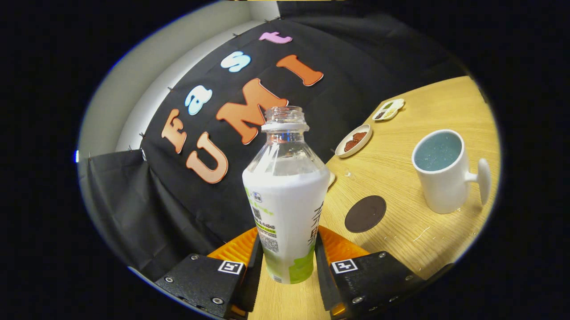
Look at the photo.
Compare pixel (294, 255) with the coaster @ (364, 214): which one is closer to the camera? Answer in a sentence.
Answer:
Comparing how far pixel (294, 255) and the coaster @ (364, 214) are from the camera, the nearer is pixel (294, 255).
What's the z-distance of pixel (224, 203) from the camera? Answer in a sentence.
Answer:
From where the picture was taken, pixel (224, 203) is about 80.8 cm away.
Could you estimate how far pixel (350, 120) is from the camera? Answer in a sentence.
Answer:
The image puts pixel (350, 120) at a depth of 72.3 cm.
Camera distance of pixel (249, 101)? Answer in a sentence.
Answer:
In camera coordinates, pixel (249, 101) has a depth of 70.9 cm.
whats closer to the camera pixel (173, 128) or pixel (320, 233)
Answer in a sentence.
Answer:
Out of pixel (173, 128) and pixel (320, 233), closest to the camera is pixel (320, 233).
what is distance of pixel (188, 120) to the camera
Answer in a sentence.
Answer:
The depth of pixel (188, 120) is 76.2 cm.
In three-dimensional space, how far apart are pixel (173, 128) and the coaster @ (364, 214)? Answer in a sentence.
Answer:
The distance of pixel (173, 128) from the coaster @ (364, 214) is about 118.7 cm.
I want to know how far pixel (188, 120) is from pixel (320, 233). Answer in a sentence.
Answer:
The distance from pixel (188, 120) to pixel (320, 233) is 104.0 cm.
